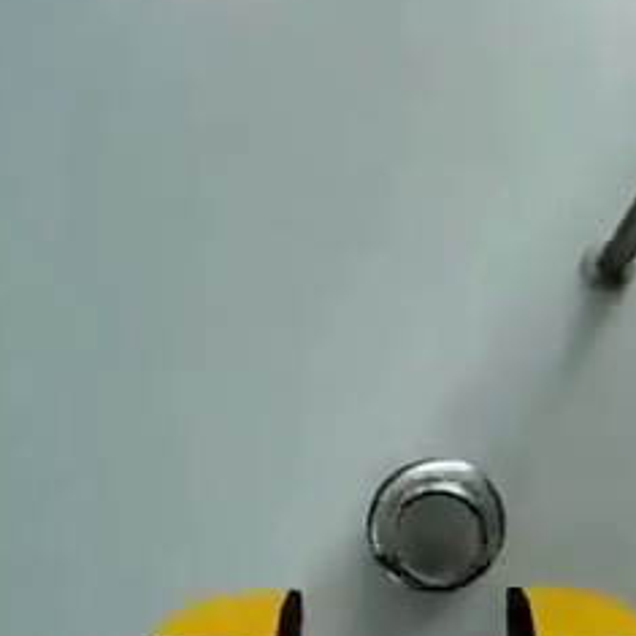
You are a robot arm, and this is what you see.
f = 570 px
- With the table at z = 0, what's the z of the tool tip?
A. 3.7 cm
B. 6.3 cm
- A
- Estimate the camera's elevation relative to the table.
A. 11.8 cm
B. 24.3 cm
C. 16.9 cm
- C
